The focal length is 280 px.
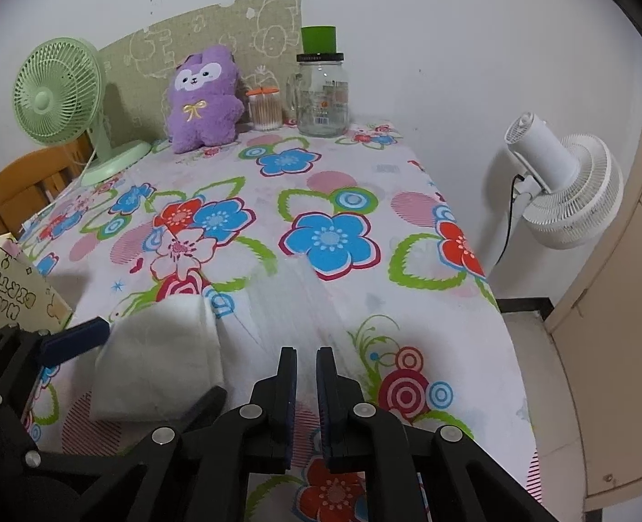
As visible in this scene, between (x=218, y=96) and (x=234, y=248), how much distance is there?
328 millimetres

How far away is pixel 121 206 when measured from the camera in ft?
0.990

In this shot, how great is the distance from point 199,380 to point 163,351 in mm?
29

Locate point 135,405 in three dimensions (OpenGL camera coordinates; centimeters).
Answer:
(-9.7, -7.4, -10.8)

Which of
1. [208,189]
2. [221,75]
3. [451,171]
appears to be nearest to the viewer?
[208,189]

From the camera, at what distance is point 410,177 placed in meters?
0.313

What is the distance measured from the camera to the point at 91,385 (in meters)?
0.128

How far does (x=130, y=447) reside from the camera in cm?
10.4

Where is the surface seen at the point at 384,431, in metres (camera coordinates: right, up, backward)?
(0.018, -0.046, -0.065)

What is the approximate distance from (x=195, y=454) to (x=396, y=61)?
0.614 m

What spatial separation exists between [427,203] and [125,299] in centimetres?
29.5

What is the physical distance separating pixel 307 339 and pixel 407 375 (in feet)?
0.204

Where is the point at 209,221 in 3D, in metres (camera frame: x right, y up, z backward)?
(-0.108, 0.040, -0.255)

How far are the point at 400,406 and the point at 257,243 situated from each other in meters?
0.164

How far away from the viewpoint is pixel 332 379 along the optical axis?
9.2 centimetres

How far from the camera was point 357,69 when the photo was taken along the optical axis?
452mm

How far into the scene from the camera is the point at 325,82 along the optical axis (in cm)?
35.7

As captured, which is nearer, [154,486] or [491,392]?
[154,486]

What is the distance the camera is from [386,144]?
39.3cm

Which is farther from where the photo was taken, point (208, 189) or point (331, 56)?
point (331, 56)

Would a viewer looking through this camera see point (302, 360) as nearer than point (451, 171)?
Yes

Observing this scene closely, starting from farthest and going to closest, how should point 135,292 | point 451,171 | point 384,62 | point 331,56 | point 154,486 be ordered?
point 451,171 → point 384,62 → point 331,56 → point 135,292 → point 154,486

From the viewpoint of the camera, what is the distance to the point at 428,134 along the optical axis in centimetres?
53.8
